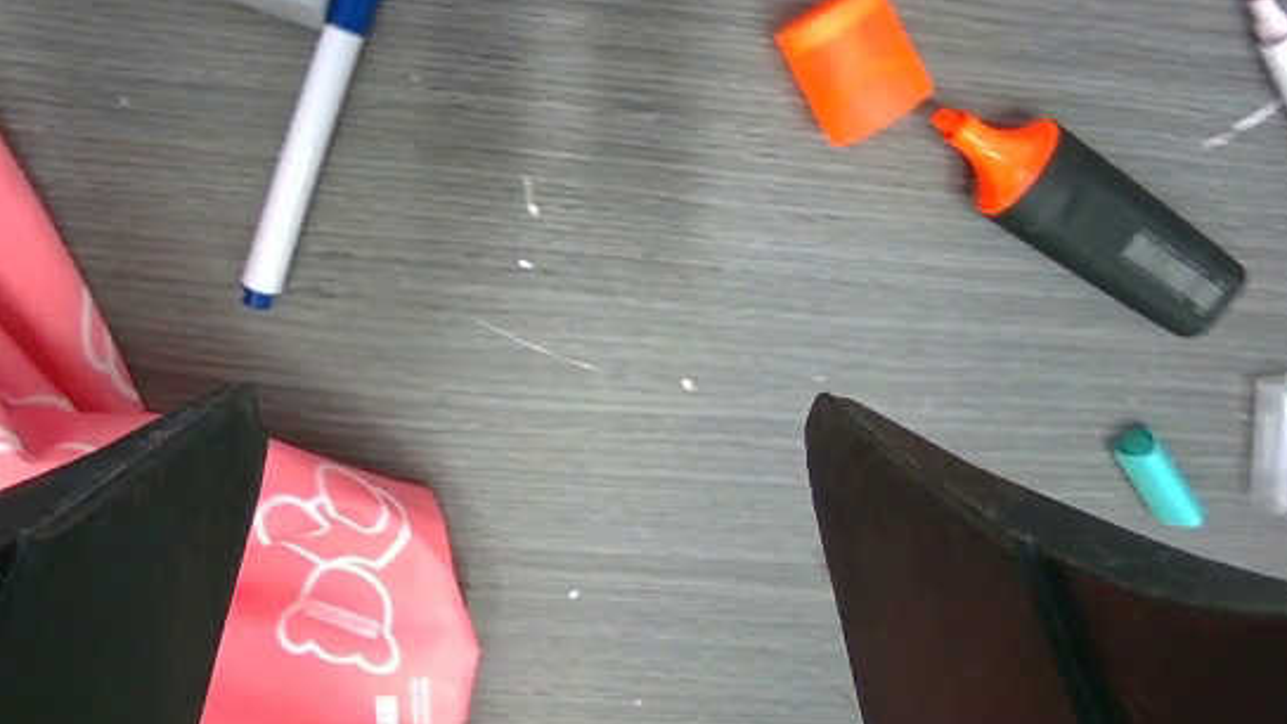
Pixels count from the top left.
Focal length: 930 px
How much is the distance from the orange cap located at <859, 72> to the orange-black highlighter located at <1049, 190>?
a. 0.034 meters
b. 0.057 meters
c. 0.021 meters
b. 0.057 meters
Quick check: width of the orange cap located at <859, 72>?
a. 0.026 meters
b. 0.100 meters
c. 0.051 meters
a. 0.026 meters
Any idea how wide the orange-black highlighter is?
0.026 meters
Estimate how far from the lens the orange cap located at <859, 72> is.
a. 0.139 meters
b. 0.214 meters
b. 0.214 meters
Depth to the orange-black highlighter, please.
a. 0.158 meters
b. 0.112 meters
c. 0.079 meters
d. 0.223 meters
d. 0.223 meters
